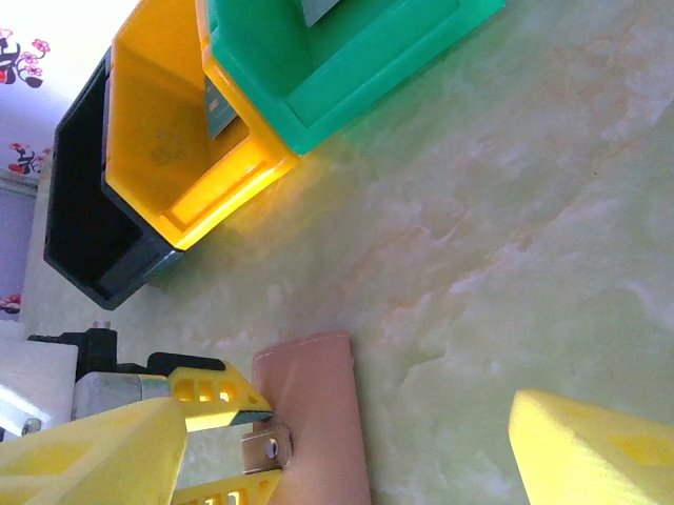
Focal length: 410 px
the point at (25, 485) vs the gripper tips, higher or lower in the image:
lower
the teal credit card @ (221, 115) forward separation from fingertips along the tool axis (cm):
27.1
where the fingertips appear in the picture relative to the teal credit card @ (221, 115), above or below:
below
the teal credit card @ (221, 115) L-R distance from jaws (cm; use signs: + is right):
-9.6
